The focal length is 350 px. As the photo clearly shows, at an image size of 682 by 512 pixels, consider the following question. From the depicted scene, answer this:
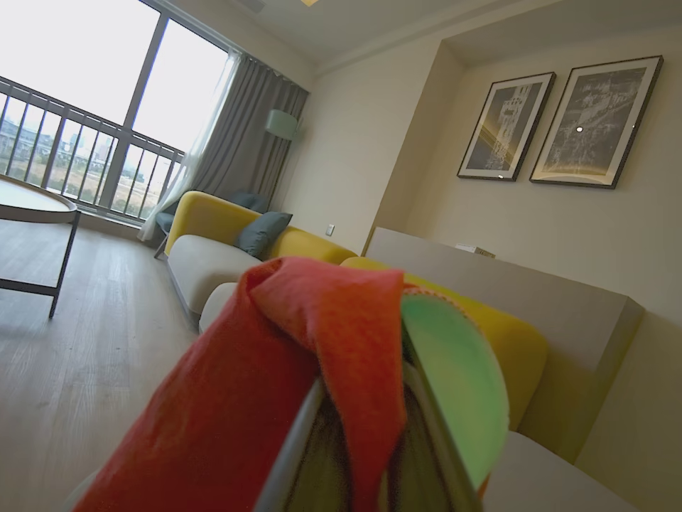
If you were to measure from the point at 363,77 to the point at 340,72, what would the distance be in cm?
41.9

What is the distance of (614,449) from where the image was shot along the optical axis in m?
1.07

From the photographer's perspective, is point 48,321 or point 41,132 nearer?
point 48,321

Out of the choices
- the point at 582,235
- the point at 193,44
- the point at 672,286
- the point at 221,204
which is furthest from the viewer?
the point at 193,44

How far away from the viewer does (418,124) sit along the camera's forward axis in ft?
7.02

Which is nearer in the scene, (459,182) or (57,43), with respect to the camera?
(459,182)

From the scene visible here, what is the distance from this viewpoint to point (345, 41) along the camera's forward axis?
2.77 metres

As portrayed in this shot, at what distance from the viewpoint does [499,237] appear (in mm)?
1704

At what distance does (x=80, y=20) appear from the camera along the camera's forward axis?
265.9cm

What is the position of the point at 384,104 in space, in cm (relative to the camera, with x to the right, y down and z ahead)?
(30.2, -103.5, 237.0)

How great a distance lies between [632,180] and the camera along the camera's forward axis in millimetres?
1279

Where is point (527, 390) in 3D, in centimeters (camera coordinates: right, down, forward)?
(53.7, 38.8, 96.8)

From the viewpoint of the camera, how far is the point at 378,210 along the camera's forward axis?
84.63 inches

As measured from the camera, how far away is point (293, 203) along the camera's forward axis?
3121mm

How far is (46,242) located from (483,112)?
2722 mm

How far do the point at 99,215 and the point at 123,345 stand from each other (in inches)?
80.31

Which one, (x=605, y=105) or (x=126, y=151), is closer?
(x=605, y=105)

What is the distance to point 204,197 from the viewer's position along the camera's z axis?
2556 mm

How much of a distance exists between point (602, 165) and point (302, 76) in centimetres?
280.4

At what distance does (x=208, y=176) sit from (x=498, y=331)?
2938 mm

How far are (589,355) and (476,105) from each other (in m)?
1.61

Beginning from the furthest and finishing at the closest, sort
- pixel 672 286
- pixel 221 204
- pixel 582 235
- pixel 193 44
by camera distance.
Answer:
pixel 193 44
pixel 221 204
pixel 582 235
pixel 672 286

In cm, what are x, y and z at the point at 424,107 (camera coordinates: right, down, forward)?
(52.0, -92.4, 212.8)
